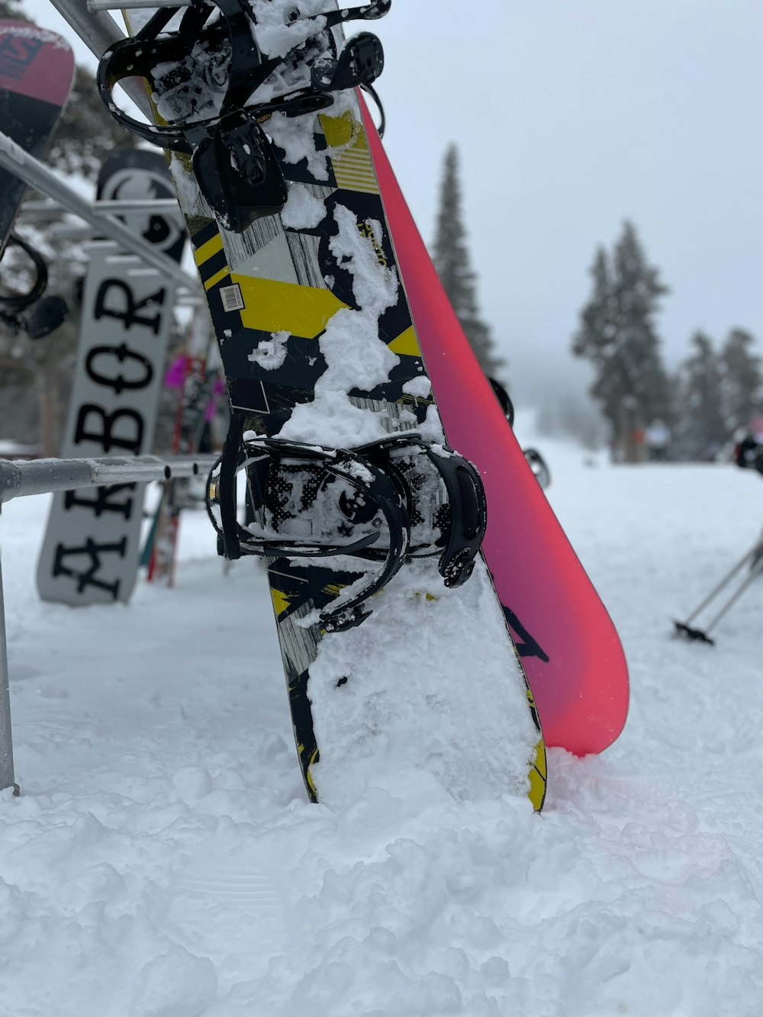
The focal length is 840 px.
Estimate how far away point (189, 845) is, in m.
0.900
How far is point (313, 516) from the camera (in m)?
1.035
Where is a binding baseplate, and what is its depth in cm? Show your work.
Position in the image: (351, 509)
Edges: (209, 492), (485, 522)
Apparent size = √((485 − 209)² + (522 − 492)²) = 278 px
Physical size ≈ 33.2 cm
Depth = focal length × physical size / apparent size = 840 × 33.2 / 278 = 100.3 cm
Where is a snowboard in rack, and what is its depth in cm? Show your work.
Position in the image: (518, 519)
Edges: (365, 112), (604, 748)
Apparent size = √((604 − 365)² + (748 − 112)²) = 679 px
Physical size ≈ 95.6 cm
Depth = focal length × physical size / apparent size = 840 × 95.6 / 679 = 118.3 cm
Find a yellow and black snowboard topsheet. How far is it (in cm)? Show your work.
Position in the image: (293, 399)
Edges: (268, 124), (451, 790)
Apparent size = √((451 − 268)² + (790 − 124)²) = 691 px
Physical size ≈ 86.7 cm
Depth = focal length × physical size / apparent size = 840 × 86.7 / 691 = 105.4 cm
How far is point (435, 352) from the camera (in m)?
1.194
